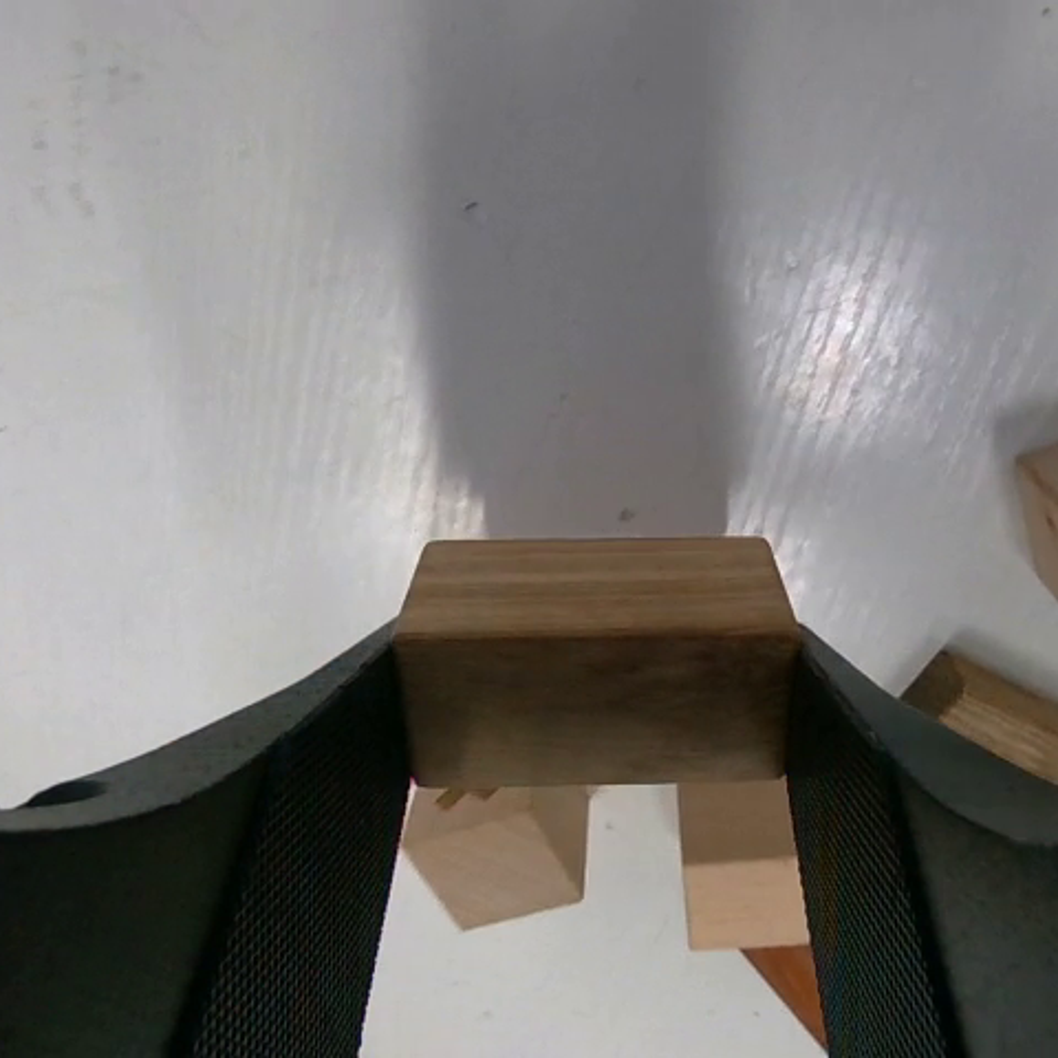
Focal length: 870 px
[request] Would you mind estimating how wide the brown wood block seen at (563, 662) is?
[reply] approx. 0.039 m
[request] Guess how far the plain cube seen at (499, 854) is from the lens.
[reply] approx. 0.180 m
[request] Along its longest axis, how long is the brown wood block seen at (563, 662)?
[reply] approx. 0.058 m
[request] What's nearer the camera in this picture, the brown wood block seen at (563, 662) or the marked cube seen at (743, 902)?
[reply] the brown wood block
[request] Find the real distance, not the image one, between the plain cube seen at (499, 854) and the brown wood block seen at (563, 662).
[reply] approx. 0.076 m
